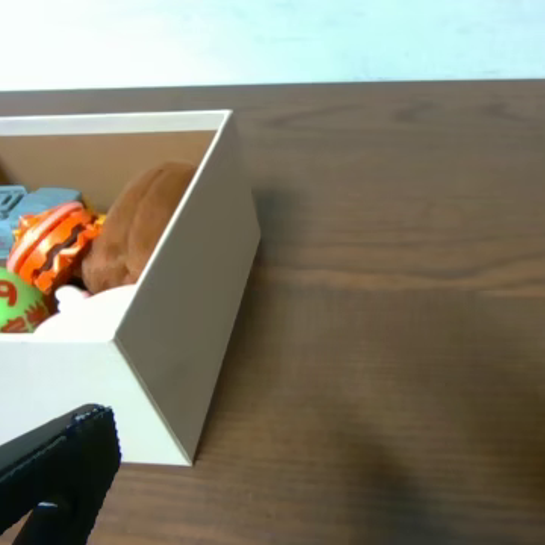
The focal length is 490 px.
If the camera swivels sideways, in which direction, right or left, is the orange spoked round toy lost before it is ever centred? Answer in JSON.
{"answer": "right"}
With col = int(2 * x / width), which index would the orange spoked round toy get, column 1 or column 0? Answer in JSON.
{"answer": "column 0"}
